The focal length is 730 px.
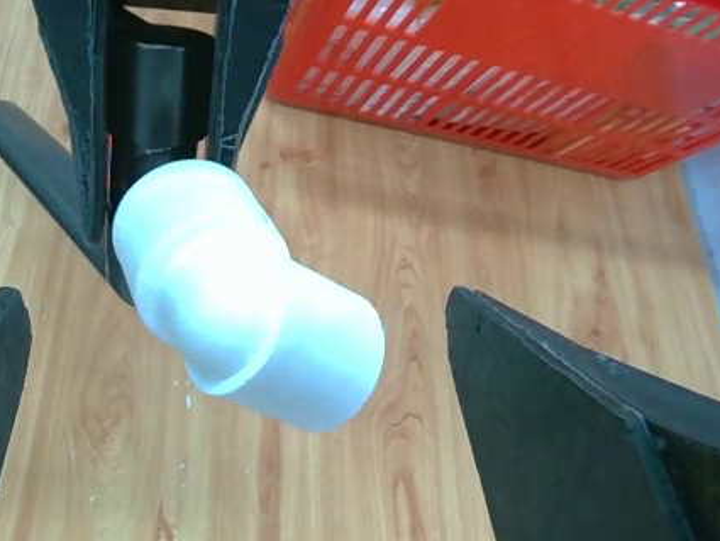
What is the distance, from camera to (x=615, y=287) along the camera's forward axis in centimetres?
66.2

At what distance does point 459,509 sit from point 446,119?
291 millimetres

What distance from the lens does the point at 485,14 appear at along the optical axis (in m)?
0.466

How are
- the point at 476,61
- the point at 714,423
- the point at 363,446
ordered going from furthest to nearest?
the point at 476,61, the point at 363,446, the point at 714,423

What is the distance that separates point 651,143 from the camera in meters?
0.650

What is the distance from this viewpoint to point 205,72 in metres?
0.187

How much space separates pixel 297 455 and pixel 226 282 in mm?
335

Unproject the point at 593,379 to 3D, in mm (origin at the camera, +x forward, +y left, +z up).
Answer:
(104, -31, -14)

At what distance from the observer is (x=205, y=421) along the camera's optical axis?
0.436m

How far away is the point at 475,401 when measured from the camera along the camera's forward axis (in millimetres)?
148

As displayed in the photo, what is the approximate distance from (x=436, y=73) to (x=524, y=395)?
1.438 feet

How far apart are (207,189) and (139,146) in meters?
0.041

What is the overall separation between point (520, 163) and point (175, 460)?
1.335 ft

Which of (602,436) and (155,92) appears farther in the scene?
(155,92)

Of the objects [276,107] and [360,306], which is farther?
[276,107]

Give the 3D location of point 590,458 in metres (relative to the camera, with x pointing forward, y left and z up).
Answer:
(0.101, -0.029, -0.024)

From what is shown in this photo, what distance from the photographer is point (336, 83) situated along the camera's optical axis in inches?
20.98

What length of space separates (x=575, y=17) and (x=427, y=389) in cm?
26.2

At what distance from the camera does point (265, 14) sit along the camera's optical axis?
173 mm

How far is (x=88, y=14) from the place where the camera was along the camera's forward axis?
0.163 metres

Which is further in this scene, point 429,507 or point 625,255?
point 625,255

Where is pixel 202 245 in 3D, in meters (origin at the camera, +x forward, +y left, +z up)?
(0.147, 0.033, 0.005)

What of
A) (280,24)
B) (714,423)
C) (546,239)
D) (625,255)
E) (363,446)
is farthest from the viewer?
(625,255)
